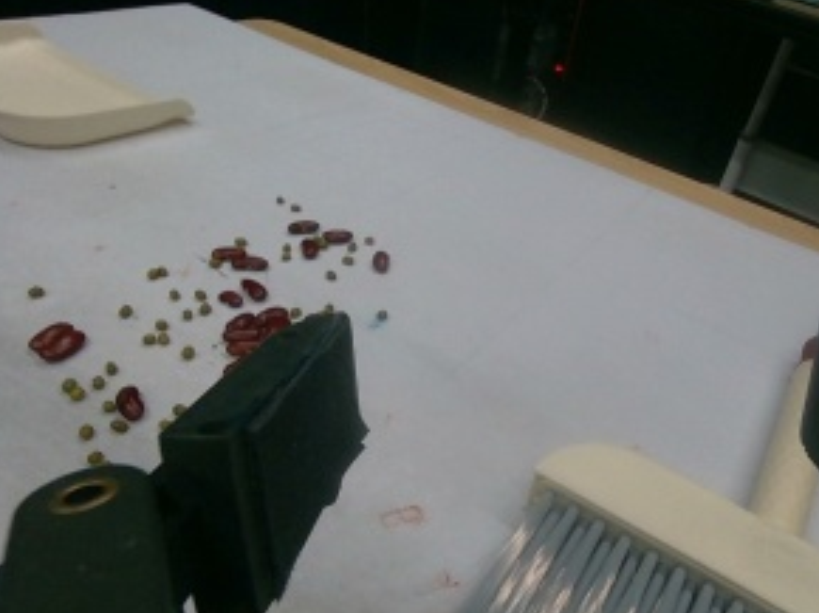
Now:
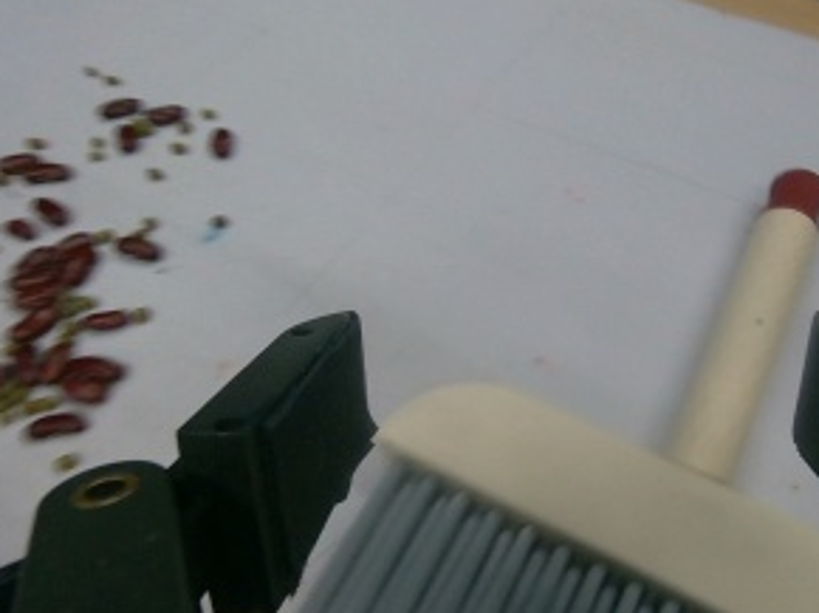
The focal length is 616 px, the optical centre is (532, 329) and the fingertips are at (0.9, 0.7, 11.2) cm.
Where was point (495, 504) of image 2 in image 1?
[627, 531]
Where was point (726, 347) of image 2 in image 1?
[781, 455]
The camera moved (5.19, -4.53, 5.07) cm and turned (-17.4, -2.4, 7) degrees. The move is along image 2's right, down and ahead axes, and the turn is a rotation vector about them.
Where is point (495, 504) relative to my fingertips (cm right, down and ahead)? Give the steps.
Same point in image 1: (627, 531)
Lens distortion: small
With the camera's turn undone = (627, 531) rotated by (17.4, 2.4, -7) degrees = (660, 324)
Disparity in y = 324 − 504 = -180 px
Pixels from centre = 324 − 329 = -5 px
Depth = (focal length × move down − pixels from centre × move ahead) ÷ disparity = (616 × (-4.53) − (-5) × 5.07) ÷ (-180) = (-2790.48 − (-25.35)) ÷ (-180) = -2765.13 ÷ (-180) = 15.4 cm
Right of the camera = (x − centre x) × depth ÷ focal length = (495 − 532) × 15.4 ÷ 616 = -0.9 cm
Down from the camera = (y − centre y) × depth ÷ focal length = (504 − 329) × 15.4 ÷ 616 = 4.4 cm
From the fingertips = (right, down, depth) − fingertips = (-0.9, 4.4, 15.4) − (0.9, 0.7, 11.2) = (-1.8, 3.7, 4.2) cm
Between the fingers? no
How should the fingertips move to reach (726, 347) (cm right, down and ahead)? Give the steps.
Same point in image 1: (781, 455)
Lens distortion: small
With the camera's turn undone = (781, 455) rotated by (17.4, 2.4, -7) degrees = (812, 234)
Disparity in y = 234 − 347 = -113 px
Pixels from centre = 234 − 329 = -95 px
Depth = (focal length × move down − pixels from centre × move ahead) ÷ disparity = (616 × (-4.53) − (-95) × 5.07) ÷ (-113) = (-2790.48 − (-481.65)) ÷ (-113) = -2308.83 ÷ (-113) = 20.4 cm
Right of the camera = (x − centre x) × depth ÷ focal length = (726 − 532) × 20.4 ÷ 616 = 6.4 cm
Down from the camera = (y − centre y) × depth ÷ focal length = (347 − 329) × 20.4 ÷ 616 = 0.6 cm
From the fingertips = (right, down, depth) − fingertips = (6.4, 0.6, 20.4) − (0.9, 0.7, 11.2) = (5.5, -0.1, 9.2) cm
Between the fingers? no
